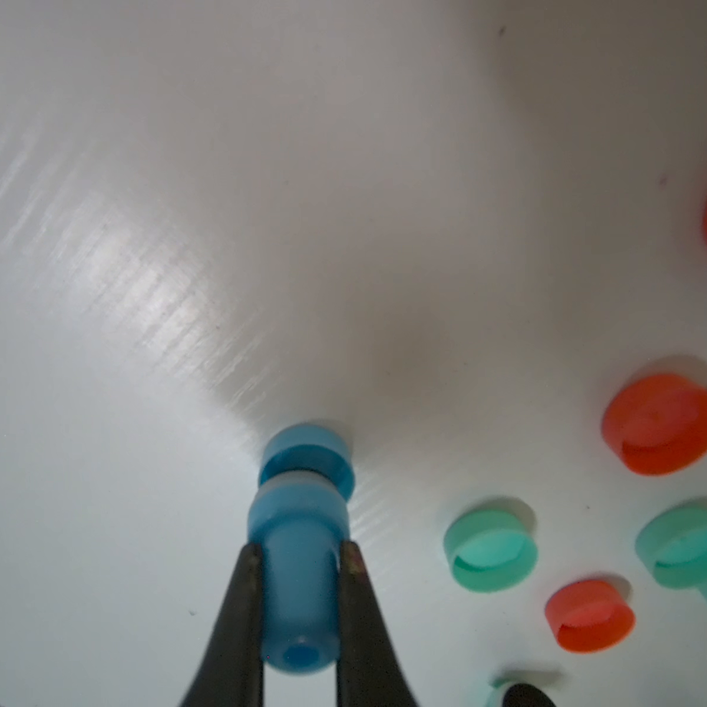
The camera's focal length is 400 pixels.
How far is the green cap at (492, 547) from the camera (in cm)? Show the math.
Actual span ≈ 2.6 cm
Edge pixels: (450, 563), (529, 535)
Span in the image = √((529 − 450)² + (563 − 535)²) = 84 px
Distance from the camera = focal length × actual span ÷ span in the image = 400 × 2.6 ÷ 84 = 12.4 cm
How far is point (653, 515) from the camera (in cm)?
12.5
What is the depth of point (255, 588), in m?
0.077
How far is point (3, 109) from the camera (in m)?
0.075
